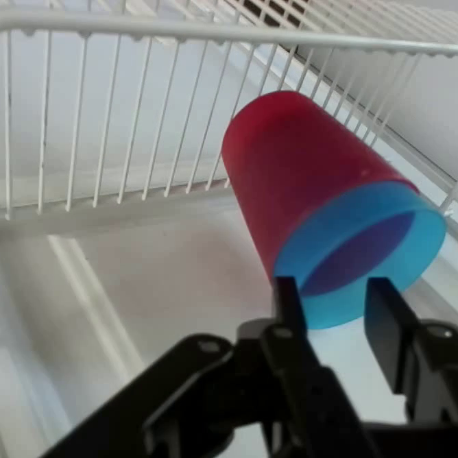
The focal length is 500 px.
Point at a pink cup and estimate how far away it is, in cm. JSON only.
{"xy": [306, 154], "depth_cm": 20.8}
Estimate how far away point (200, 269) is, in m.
0.251
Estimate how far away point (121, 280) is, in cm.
23.2
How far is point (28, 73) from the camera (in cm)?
33.0
